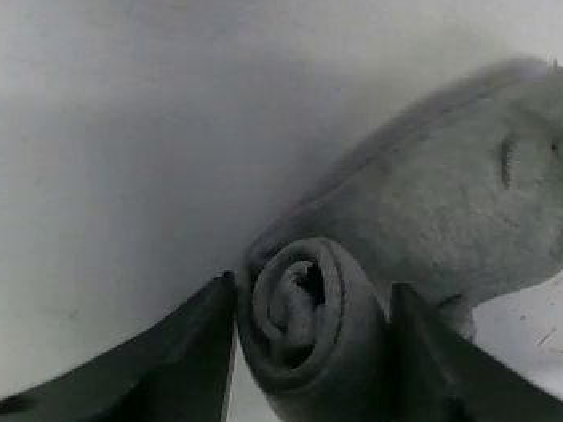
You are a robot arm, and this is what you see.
Which is further into the scene, point <207, 40> or point <555, 40>? Reply in plain English.
Ranking point <207, 40> and point <555, 40> by depth, the farther comes out as point <555, 40>.
Could you estimate how far point <378, 336> is from the camera? No need to be exact. Reply in plain English.
The range from the camera to point <378, 336> is 13 centimeters.
Measure how far point <555, 40> and point <93, 141> are from each other. No need to be exact. Reply in plain English.
The segment joining point <555, 40> and point <93, 141> has a length of 12 centimeters.
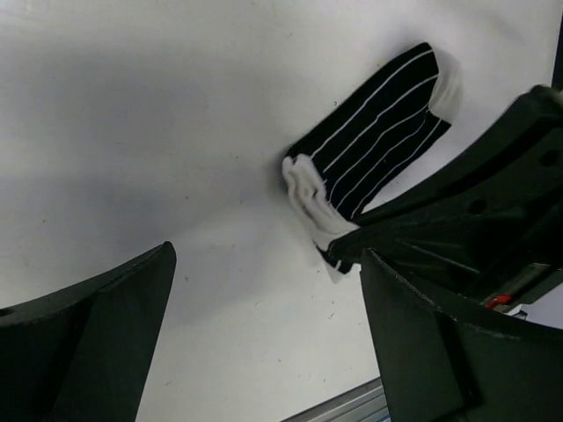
Which is further into the scene, point <69, 112> or point <343, 254>? Reply in plain English.
Ranking point <69, 112> and point <343, 254> by depth, the farther comes out as point <343, 254>.
Could you estimate how far point <258, 359> is from the camera? No need to be exact. Reply in plain English.
The range from the camera to point <258, 359> is 27 centimeters.
Measure how far point <69, 112> and point <366, 19> are from each other. No need to be exact. Reply in plain English.
The segment joining point <69, 112> and point <366, 19> has a length of 18 centimeters.
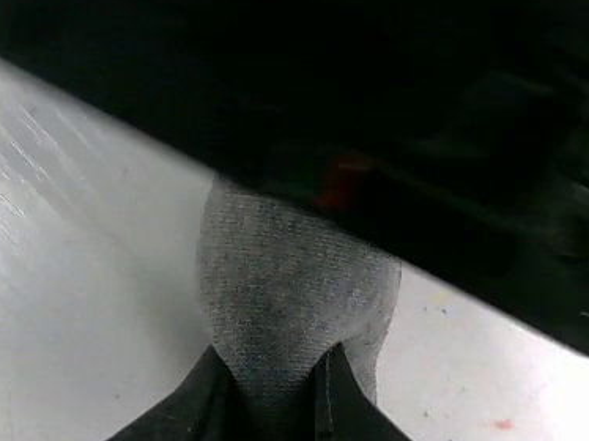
Which is further into the scene, point <191, 427> or point <580, 424>? Reply in plain English.
Ranking point <191, 427> and point <580, 424> by depth, the farther comes out as point <580, 424>.
Could you estimate how far point <111, 189> is from the camera? No need to be exact. Reply in plain English.
The range from the camera to point <111, 189> is 15 centimeters.
Measure how far point <203, 200> and point <111, 189> are from each other. No need to be exact. Reply in plain English.
The segment joining point <203, 200> and point <111, 189> has a length of 2 centimeters.
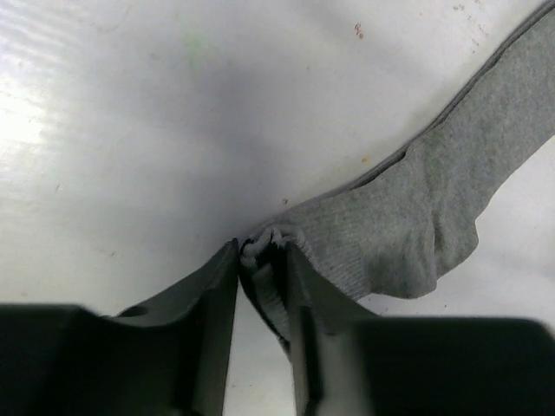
Which is further into the scene, point <534, 313> or point <347, 69>? Reply in plain English.
Ranking point <534, 313> and point <347, 69> by depth, the farther comes out as point <534, 313>.
Could you estimate how far point <534, 196> is from the camera? No need to be exact. Reply in plain English.
The range from the camera to point <534, 196> is 23 centimeters.
Measure how far point <114, 197> and point <347, 69> are from each other. No need to be exact. Reply in plain English.
The segment joining point <114, 197> and point <347, 69> has a length of 10 centimeters.
